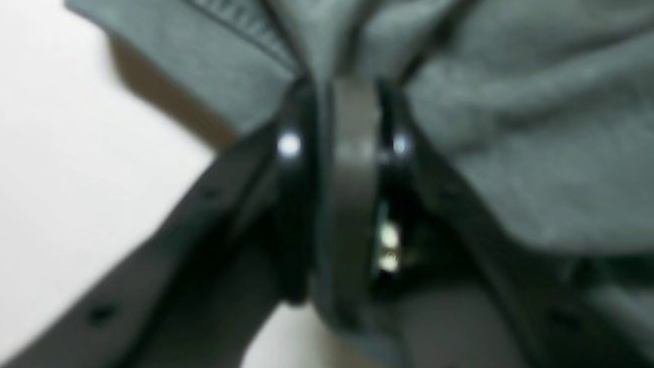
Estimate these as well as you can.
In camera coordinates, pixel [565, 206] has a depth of 14.0 cm.
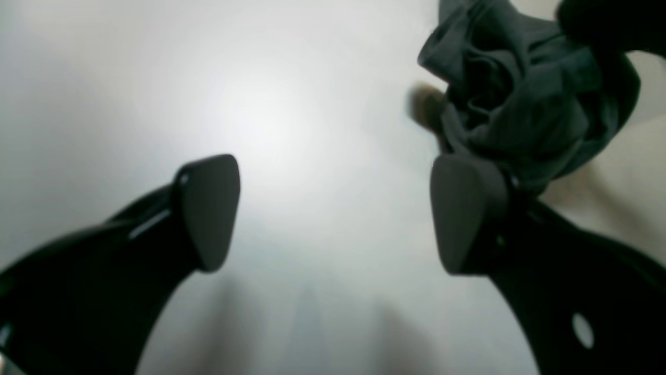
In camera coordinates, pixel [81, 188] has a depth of 16.4 cm.
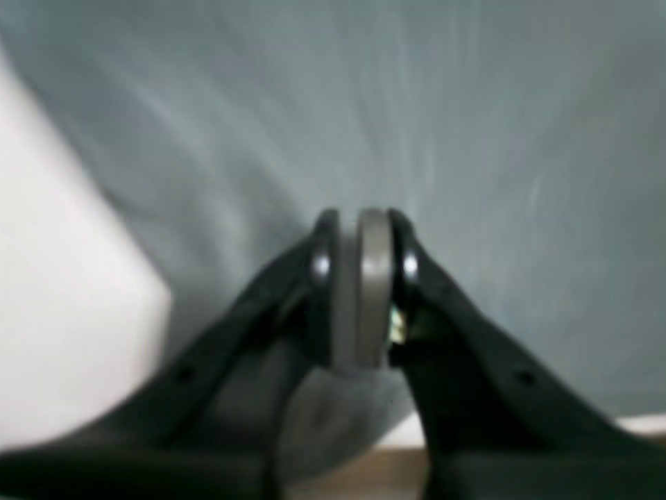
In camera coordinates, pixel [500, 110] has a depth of 14.1 cm.
